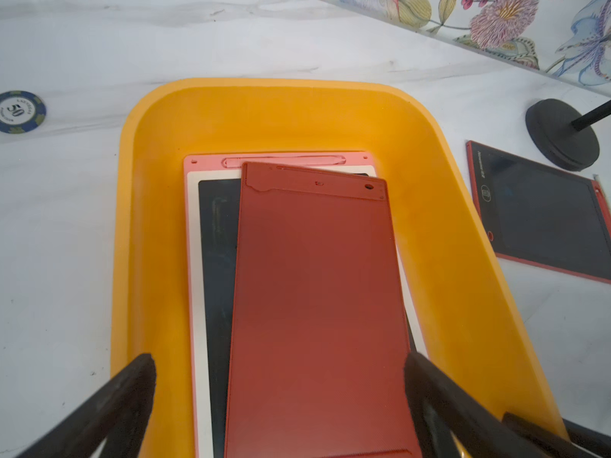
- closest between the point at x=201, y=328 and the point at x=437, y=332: point at x=201, y=328
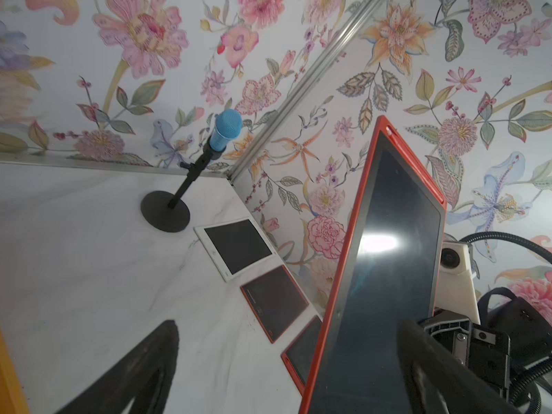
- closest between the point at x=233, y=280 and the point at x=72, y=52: point at x=72, y=52
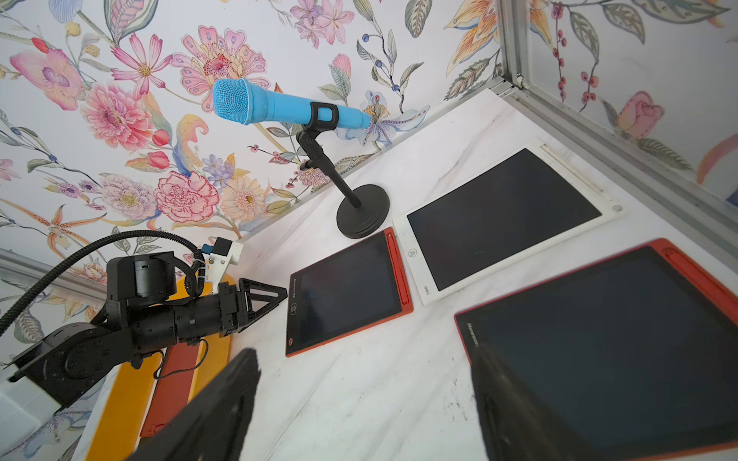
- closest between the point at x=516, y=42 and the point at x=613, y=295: point at x=613, y=295
